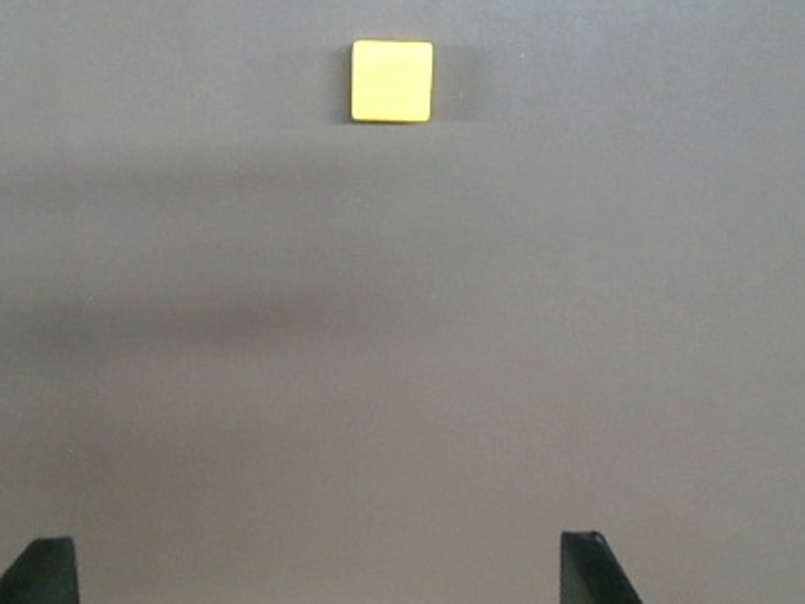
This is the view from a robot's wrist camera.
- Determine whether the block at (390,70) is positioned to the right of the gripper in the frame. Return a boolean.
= true
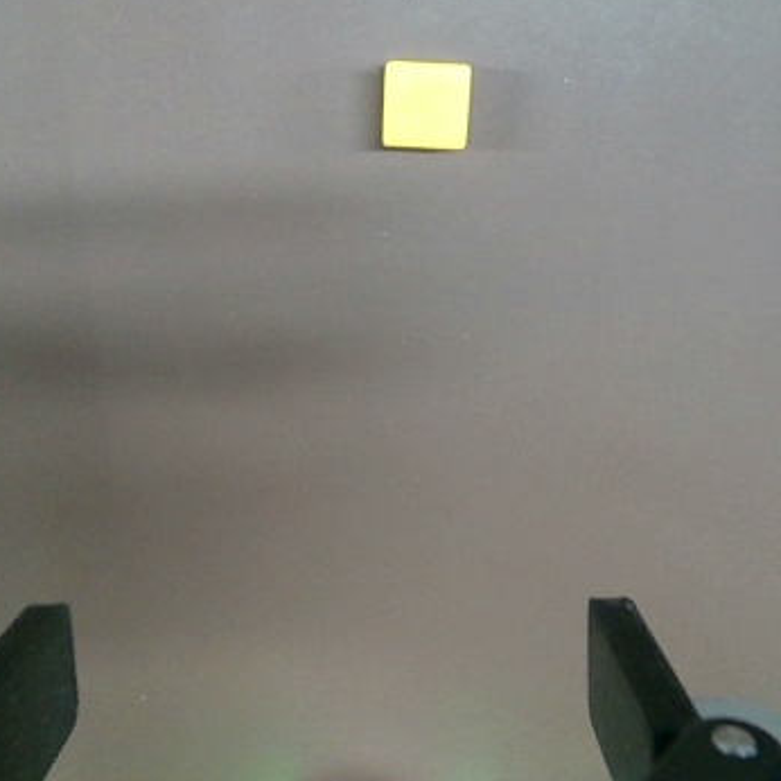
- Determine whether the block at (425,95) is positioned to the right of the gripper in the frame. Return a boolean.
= true
